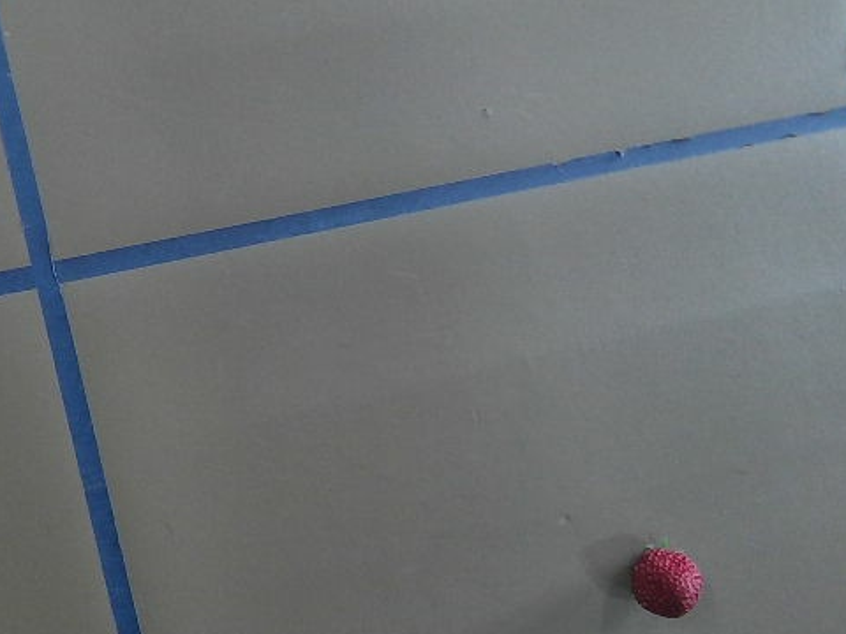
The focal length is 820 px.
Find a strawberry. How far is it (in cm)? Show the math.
Location: (665, 575)
Endpoints: (667, 550), (667, 617)
Apparent span = 617 - 550 = 67 px
Actual span ≈ 2.9 cm
Depth = focal length * actual span / apparent span = 820 * 2.9 / 67 = 35.5 cm
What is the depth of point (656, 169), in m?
0.38
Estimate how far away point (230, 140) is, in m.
0.36
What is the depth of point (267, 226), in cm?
36.0
